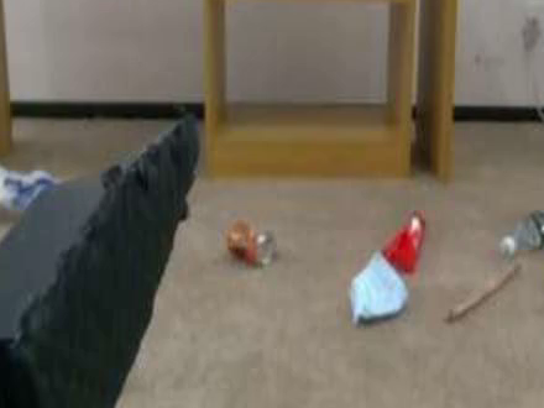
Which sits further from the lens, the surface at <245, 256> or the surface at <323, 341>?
The surface at <245, 256>
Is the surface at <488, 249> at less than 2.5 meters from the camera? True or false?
True
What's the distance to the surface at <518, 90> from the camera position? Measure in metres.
2.26 meters
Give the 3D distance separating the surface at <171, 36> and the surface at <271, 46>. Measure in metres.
0.36 meters
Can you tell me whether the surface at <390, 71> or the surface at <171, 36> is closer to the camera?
The surface at <390, 71>
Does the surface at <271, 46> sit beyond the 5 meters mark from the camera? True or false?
False
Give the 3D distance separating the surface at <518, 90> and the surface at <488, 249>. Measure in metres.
1.16 meters
